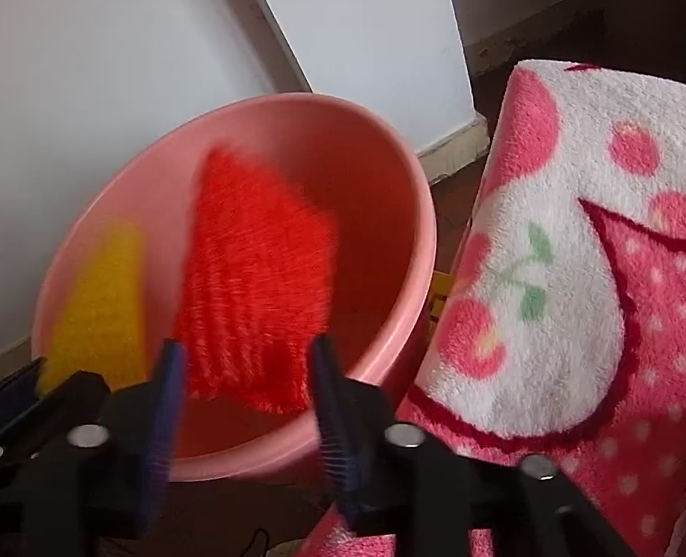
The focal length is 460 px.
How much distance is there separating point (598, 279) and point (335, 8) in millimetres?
559

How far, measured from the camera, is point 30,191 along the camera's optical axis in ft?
2.262

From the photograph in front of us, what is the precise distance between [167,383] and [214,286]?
5.4cm

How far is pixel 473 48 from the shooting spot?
96.4cm

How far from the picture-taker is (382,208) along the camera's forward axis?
23.6 cm

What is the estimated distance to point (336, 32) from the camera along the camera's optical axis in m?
0.599

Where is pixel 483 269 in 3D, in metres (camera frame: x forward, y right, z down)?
(0.191, 0.061, -0.003)

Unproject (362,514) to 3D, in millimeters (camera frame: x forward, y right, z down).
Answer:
(72, 5, 40)

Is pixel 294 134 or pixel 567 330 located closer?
pixel 567 330

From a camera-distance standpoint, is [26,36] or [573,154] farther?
[26,36]

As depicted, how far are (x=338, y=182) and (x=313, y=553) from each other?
198mm

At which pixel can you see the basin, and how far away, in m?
[413, 218], 0.190 m

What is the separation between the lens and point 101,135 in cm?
68.1

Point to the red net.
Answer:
(253, 276)

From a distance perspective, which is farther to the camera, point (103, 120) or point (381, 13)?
point (103, 120)

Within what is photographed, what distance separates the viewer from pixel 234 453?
150mm

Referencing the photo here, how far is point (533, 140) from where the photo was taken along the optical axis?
217 millimetres

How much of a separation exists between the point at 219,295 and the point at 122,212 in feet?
0.590

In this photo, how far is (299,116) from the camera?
262 mm
